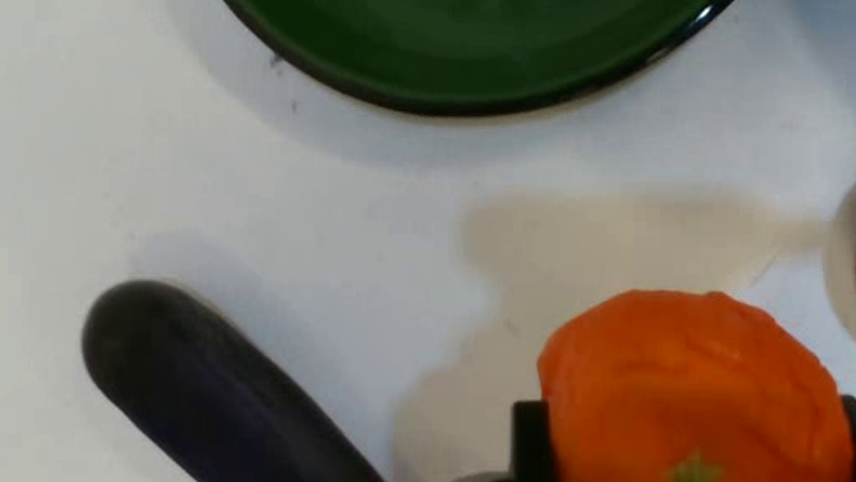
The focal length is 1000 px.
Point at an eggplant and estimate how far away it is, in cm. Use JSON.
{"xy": [180, 373], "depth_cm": 33.7}
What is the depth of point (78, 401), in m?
0.385
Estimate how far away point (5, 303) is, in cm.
39.3
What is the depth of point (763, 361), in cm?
16.7
